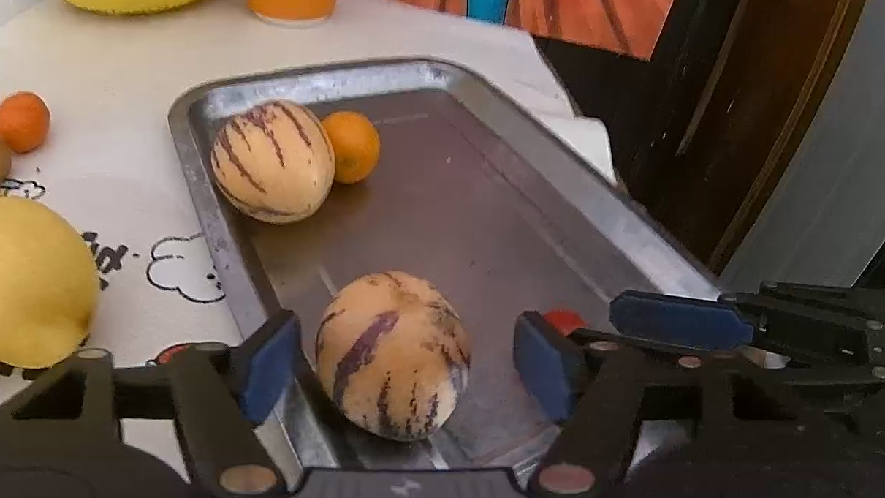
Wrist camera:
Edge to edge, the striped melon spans 5cm.
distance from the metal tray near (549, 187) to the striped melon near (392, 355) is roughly 18cm
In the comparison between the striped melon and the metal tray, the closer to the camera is the striped melon.
